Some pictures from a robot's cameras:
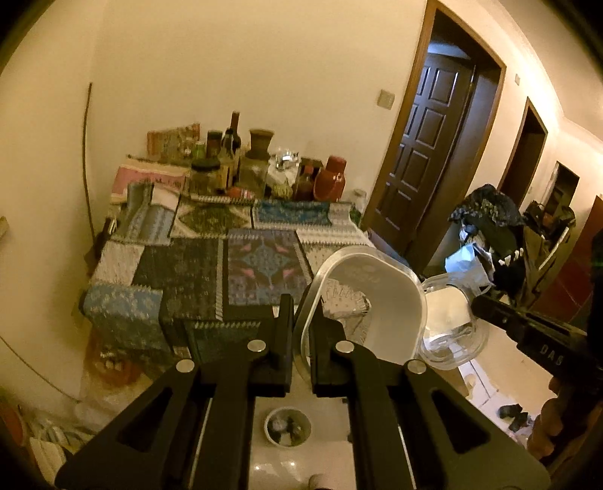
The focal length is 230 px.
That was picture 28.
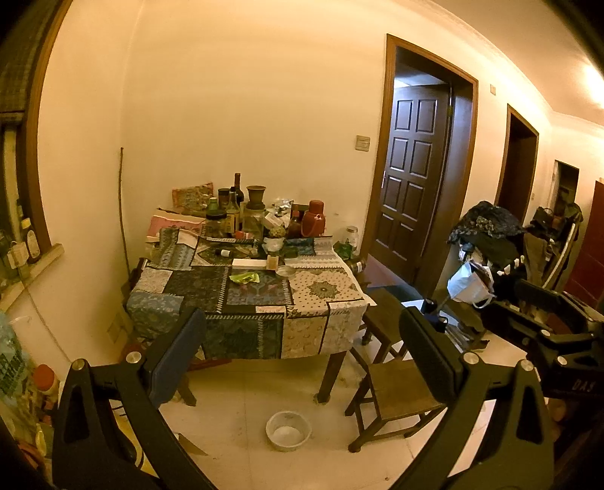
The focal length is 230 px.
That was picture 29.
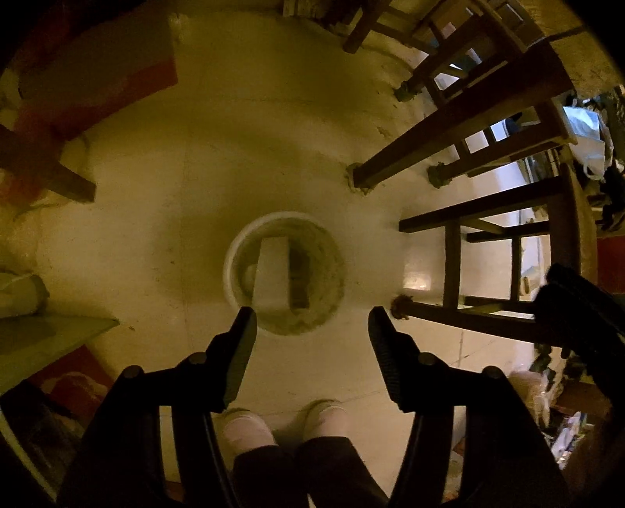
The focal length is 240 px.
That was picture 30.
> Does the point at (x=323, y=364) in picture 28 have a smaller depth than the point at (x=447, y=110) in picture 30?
Yes
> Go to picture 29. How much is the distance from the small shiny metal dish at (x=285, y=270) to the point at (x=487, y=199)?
Roughly 1.857 m
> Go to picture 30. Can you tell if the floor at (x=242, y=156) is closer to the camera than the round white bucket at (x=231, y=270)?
No
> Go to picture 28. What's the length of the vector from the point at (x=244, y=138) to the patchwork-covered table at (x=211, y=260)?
Roughly 0.612 m
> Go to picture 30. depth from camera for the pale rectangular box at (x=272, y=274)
Roughly 0.377 m
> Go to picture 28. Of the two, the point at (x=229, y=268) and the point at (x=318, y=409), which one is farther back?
The point at (x=318, y=409)
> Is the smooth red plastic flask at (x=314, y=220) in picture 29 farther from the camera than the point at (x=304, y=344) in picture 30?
Yes
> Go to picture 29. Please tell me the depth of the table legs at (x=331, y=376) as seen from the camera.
Roughly 0.863 m
